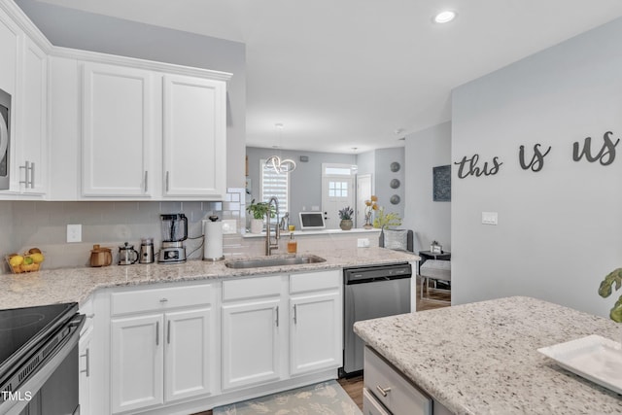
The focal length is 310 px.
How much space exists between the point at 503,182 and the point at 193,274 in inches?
116

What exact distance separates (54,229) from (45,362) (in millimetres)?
1469

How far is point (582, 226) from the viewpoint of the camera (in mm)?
2439

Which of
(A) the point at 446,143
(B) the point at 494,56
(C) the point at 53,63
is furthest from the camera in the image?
(A) the point at 446,143

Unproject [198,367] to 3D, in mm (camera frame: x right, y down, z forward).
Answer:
(-716, 1024, 1993)

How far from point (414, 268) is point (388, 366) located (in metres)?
1.85

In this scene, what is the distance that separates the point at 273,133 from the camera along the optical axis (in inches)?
242

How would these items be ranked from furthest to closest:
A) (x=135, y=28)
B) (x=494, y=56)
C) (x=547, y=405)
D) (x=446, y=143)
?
(x=446, y=143)
(x=494, y=56)
(x=135, y=28)
(x=547, y=405)

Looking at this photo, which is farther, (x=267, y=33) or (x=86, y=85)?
(x=267, y=33)

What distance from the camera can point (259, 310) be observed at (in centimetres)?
215

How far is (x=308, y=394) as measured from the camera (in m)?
2.27

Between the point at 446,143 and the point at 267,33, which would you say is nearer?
the point at 267,33

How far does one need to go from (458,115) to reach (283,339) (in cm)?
308

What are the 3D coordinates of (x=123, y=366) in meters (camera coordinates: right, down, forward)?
(-1.10, 0.94, 1.84)

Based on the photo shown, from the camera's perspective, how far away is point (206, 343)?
2.01m

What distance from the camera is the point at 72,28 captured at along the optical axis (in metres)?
2.22

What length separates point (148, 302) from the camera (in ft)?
6.15

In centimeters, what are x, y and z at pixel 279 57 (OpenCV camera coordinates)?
(-29, -139, 291)

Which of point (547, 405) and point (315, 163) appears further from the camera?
point (315, 163)

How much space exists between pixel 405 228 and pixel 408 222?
199mm

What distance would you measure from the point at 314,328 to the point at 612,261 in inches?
87.6

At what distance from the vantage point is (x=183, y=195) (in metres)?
2.21

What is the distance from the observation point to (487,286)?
3.23m
